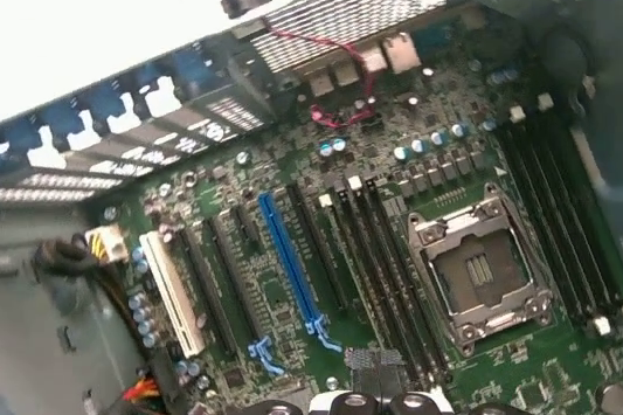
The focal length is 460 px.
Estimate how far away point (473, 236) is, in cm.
31.0
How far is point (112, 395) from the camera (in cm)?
27.7
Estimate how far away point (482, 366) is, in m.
0.311
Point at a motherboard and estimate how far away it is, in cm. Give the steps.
Position in the image: (429, 235)
Endpoints: (184, 414), (596, 198)
Apparent span = √((596 − 184)² + (414 − 198)²) = 465 px
Physical span ≈ 31.5 cm
Depth = focal length × physical span ÷ apparent span = 460 × 31.5 ÷ 465 = 31.2 cm
